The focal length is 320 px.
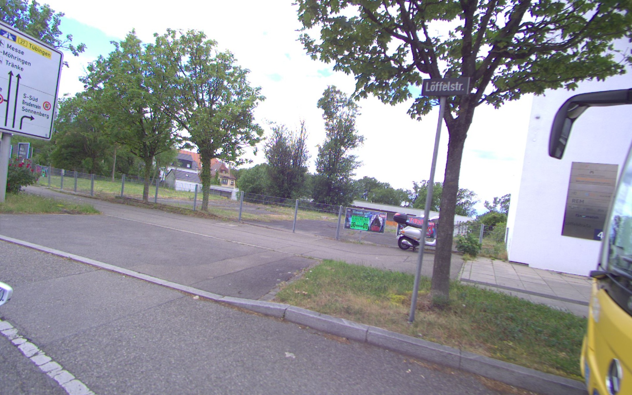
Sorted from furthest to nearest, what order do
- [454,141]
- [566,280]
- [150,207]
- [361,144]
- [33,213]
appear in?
[361,144]
[150,207]
[33,213]
[566,280]
[454,141]

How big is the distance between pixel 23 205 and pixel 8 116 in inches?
107

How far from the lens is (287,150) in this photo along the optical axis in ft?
125

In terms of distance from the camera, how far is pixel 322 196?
3686cm

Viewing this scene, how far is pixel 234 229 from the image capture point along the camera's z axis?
10.6 meters

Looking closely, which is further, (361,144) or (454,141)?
(361,144)

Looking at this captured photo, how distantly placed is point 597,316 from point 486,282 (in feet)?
5.91

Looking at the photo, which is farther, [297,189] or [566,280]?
[297,189]

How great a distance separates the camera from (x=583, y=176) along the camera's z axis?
351 inches

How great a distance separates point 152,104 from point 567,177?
1421 cm

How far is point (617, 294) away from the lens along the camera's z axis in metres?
2.25

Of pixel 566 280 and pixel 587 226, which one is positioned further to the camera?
pixel 587 226

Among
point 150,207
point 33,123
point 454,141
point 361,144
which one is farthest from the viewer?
point 361,144

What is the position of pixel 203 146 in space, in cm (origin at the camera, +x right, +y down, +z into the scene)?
(-521, -261, 1483)

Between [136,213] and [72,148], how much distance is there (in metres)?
58.7

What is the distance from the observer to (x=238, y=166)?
15.6 meters

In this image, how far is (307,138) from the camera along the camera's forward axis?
40.8 meters

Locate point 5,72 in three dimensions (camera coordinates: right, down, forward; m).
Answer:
(-9.23, -3.81, 9.60)

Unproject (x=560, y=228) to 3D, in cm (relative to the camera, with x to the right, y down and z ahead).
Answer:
(684, 61, 913)

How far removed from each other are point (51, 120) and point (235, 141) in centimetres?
676

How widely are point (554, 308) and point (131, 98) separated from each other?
47.6 ft

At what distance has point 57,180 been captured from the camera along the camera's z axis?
20.6m

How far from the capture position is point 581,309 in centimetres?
543
